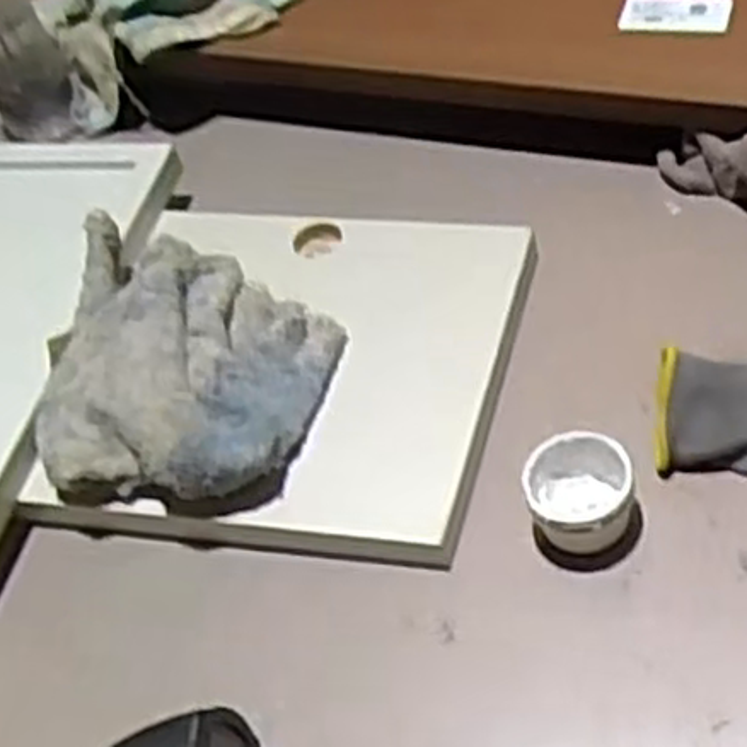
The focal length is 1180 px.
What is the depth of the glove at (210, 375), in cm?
69.6
